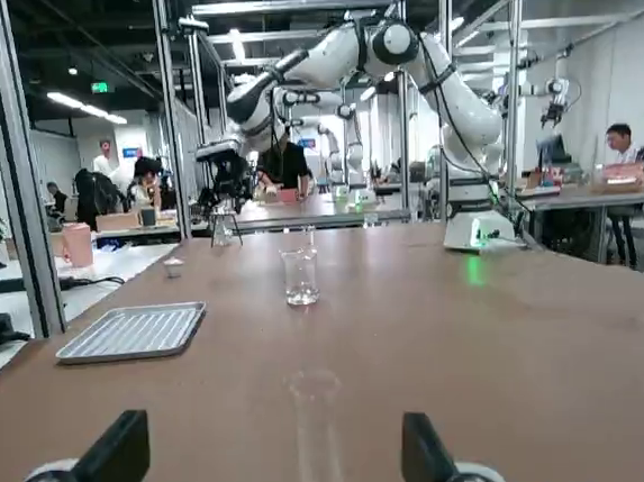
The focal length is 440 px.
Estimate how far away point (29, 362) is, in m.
0.67
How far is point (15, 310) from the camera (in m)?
1.01
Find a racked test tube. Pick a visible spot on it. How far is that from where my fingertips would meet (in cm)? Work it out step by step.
Where the fingertips would meet: at (277, 417), depth ~ 15.6 cm
Racked test tube: at (315, 449), depth ~ 40.8 cm
Ahead = object depth - fingertip depth = 40.8 - 15.6 = 25.2 cm
Right of the fingertips ~ 2.2 cm
Down from the fingertips ~ 11.3 cm
Total distance = sqrt(ahead**2 + right**2 + down**2) = sqrt(25.2**2 + 2.2**2 + 11.3**2) = 27.7 cm
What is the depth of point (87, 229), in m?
1.54
